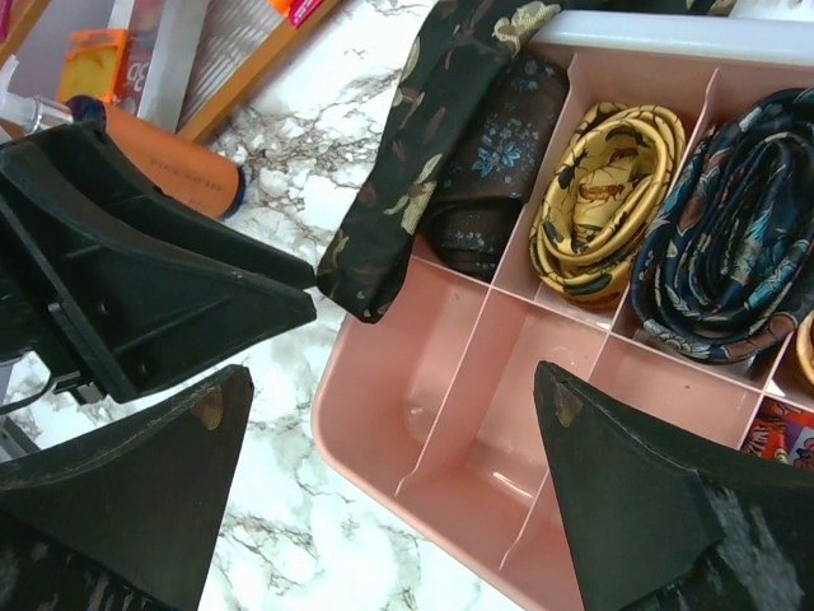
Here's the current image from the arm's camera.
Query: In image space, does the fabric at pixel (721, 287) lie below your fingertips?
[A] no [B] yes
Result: A
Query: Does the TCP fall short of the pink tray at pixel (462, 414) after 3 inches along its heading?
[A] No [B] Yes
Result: A
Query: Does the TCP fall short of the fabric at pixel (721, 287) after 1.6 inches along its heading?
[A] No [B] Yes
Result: B
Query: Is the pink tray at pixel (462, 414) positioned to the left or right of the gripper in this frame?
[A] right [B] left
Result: A
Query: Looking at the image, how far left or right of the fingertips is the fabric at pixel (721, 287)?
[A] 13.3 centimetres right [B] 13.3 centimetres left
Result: A
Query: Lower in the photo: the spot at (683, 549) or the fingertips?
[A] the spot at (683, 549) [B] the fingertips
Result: A
